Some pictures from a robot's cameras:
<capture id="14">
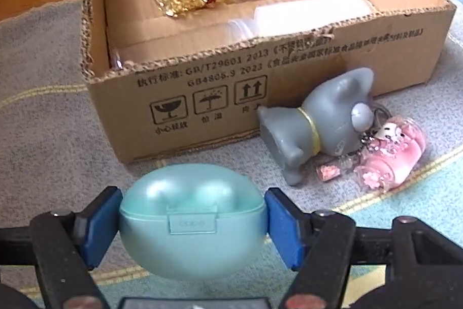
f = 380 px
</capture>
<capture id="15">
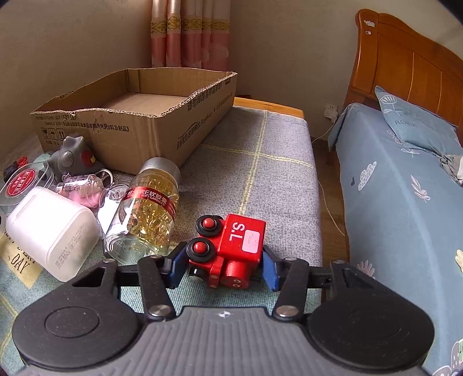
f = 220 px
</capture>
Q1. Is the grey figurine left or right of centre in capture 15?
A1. left

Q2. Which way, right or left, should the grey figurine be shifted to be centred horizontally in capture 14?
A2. left

